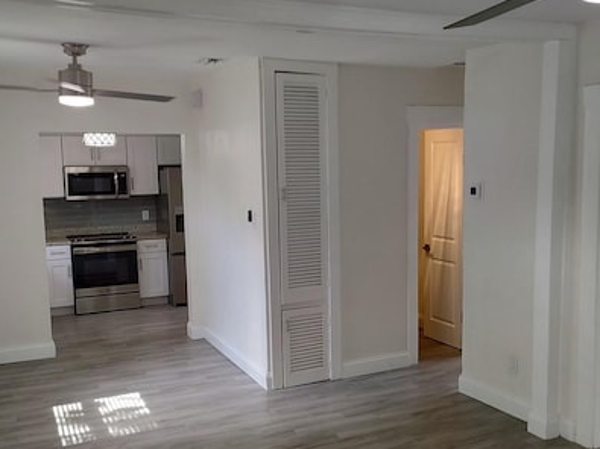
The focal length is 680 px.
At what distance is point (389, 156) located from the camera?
17.9 feet

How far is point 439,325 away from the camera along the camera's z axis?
21.2ft

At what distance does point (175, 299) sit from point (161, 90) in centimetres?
296

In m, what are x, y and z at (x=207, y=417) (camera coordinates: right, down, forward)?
(-0.63, 1.34, 4.67)

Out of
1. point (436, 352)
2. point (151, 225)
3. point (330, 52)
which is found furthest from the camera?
point (151, 225)

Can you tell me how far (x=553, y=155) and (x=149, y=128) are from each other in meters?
3.89

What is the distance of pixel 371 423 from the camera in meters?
4.42

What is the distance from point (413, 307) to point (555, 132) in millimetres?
2234

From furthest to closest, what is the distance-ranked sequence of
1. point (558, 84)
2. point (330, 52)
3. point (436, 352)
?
1. point (436, 352)
2. point (330, 52)
3. point (558, 84)

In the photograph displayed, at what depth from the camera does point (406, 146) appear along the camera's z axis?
552 cm

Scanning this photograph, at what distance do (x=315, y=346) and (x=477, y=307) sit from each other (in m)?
1.34

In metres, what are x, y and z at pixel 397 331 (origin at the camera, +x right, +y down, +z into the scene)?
(0.82, 0.90, 5.62)

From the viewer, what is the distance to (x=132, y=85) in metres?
6.26

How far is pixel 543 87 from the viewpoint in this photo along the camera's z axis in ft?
13.0

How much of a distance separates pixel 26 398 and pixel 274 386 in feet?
6.06

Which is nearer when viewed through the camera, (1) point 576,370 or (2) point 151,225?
(1) point 576,370

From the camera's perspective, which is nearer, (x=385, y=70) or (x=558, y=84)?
(x=558, y=84)

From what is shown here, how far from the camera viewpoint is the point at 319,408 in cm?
475

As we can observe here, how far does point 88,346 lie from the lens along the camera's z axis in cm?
669

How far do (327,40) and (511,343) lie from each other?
2.31 m

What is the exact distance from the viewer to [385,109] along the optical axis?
17.8 feet

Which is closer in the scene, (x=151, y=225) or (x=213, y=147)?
(x=213, y=147)

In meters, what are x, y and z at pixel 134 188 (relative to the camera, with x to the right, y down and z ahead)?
(-1.96, -0.42, 8.33)
